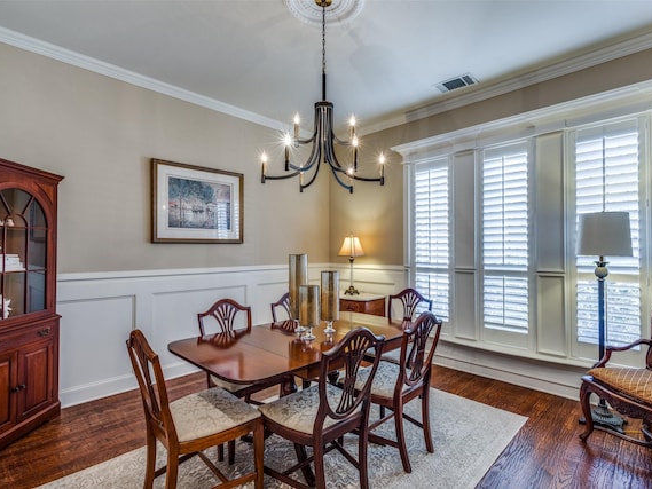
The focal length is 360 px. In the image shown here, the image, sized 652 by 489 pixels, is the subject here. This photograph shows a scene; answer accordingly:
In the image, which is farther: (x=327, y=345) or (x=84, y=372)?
(x=84, y=372)

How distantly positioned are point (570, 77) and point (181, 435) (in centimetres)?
399

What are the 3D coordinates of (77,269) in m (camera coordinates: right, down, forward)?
(-2.12, 0.22, 3.12)

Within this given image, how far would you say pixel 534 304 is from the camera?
3.29 meters

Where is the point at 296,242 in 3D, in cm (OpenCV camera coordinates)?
(-40, -3, 484)

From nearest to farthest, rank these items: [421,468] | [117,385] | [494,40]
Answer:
[421,468], [494,40], [117,385]

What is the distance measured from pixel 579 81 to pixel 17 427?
16.8 feet

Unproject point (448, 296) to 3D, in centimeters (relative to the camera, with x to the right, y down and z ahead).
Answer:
(137, 57, 393)

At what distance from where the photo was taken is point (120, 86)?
11.1ft

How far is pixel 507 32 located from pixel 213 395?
3.27 metres

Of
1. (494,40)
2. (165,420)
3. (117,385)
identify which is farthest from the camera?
(117,385)

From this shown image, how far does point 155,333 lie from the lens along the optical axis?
11.7 ft

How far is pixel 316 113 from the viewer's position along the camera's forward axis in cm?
240

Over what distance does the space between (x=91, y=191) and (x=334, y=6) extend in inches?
99.8

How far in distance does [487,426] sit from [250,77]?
3.62 metres

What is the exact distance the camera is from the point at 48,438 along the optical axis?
8.42 feet

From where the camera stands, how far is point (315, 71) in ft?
10.8

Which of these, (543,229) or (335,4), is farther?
(543,229)

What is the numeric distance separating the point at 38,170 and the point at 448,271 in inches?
148

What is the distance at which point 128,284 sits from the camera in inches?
134

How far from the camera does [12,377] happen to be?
2.47 metres

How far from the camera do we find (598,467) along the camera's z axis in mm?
2120

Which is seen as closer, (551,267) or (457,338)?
(551,267)
